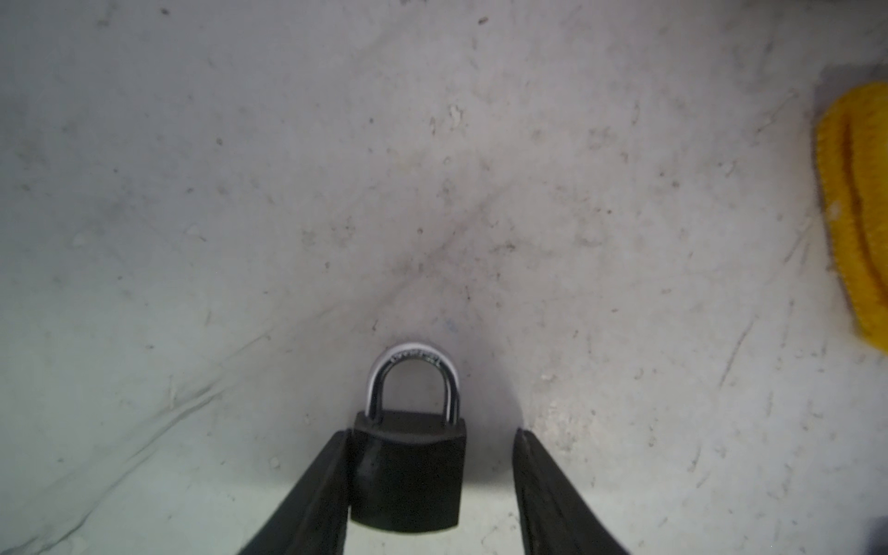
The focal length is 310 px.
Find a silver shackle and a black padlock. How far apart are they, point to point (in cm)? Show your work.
Silver shackle: pixel (408, 351), depth: about 9.2 cm
Black padlock: pixel (408, 447), depth: about 8.4 cm
Difference in the image plane: about 2.2 cm
Depth difference = 9.2 - 8.4 = 0.8 cm
Distance = sqrt(difference in the image plane^2 + depth difference^2) = sqrt(2.2^2 + 0.8^2) = 2.3 cm
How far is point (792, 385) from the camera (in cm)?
9.3
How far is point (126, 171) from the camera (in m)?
0.09
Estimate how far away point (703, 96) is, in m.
0.08
